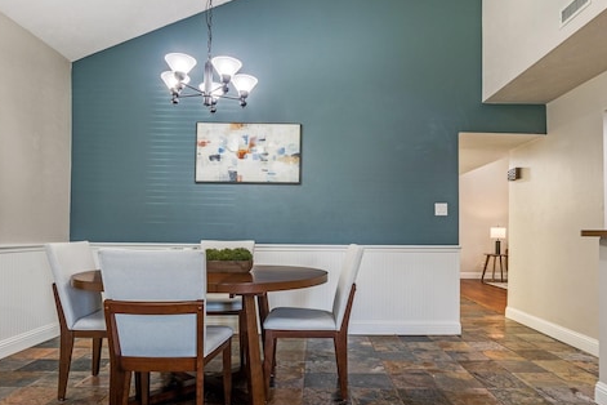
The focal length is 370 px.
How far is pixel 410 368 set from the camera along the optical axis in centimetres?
250

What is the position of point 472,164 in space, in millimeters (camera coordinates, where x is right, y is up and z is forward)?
(2280, 503, 4860)

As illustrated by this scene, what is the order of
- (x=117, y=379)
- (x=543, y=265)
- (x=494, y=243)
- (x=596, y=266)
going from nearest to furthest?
1. (x=117, y=379)
2. (x=596, y=266)
3. (x=543, y=265)
4. (x=494, y=243)

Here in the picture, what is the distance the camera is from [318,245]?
3.50 m

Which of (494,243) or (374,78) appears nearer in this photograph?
(374,78)

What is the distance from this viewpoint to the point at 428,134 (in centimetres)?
356

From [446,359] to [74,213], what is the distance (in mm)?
3589

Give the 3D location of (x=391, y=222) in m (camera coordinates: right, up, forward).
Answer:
(0.85, -0.20, 3.50)

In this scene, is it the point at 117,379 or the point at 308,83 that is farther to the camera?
the point at 308,83

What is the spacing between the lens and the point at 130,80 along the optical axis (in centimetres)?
378

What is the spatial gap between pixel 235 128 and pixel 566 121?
120 inches

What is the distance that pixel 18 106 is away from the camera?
125 inches

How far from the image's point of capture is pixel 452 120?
3553 millimetres

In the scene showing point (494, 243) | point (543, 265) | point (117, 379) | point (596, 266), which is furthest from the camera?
point (494, 243)

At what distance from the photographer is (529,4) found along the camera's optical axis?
9.29 feet

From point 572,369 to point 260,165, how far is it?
9.91ft

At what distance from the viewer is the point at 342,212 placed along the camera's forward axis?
3.54 meters

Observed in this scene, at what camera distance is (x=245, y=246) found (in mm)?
2992

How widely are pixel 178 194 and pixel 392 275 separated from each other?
2.20 meters

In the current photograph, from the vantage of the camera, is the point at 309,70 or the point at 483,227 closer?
the point at 309,70

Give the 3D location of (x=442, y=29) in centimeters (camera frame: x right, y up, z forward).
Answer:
(137, 168, 365)

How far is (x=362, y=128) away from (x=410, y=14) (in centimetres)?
121

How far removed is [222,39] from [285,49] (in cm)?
62
